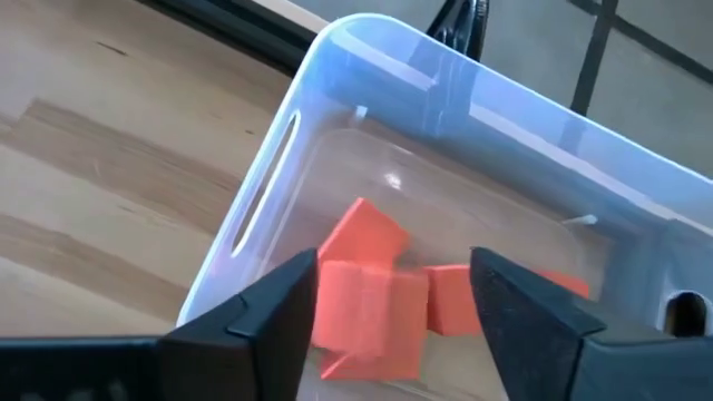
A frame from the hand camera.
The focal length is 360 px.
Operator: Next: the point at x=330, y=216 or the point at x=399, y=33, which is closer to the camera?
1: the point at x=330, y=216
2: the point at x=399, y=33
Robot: 2: the point at x=399, y=33
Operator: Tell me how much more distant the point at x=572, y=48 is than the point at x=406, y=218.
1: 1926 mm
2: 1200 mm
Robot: 2: 1200 mm
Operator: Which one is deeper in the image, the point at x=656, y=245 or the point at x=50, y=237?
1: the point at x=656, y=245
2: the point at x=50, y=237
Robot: 1: the point at x=656, y=245
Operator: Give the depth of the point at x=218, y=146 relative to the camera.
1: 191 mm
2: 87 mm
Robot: 1: 191 mm
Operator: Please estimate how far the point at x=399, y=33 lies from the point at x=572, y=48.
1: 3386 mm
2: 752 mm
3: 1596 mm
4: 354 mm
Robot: 3: 1596 mm
